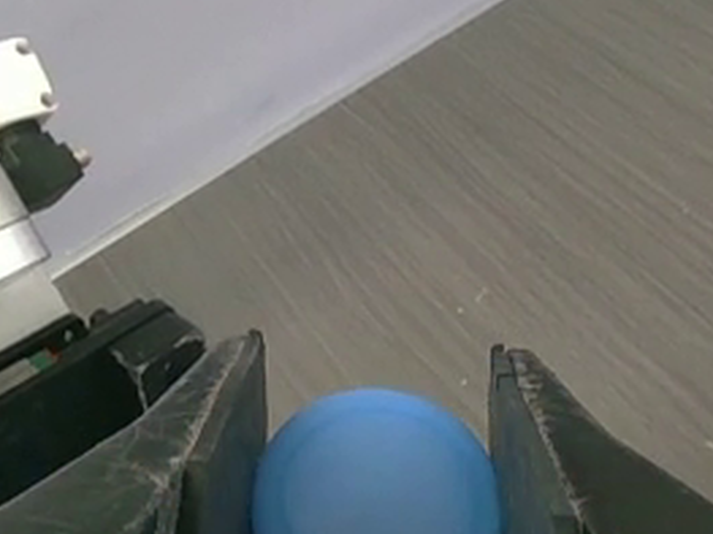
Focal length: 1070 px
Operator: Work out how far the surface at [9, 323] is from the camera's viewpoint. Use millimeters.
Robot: 239 mm
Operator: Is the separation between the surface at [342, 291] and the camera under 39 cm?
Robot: no
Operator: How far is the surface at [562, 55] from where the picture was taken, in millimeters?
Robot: 818 mm
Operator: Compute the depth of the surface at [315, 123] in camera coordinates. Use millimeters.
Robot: 849 mm
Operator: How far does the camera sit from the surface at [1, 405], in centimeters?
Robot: 23.7 cm
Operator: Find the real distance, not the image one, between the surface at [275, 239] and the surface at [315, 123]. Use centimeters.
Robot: 12.1 cm
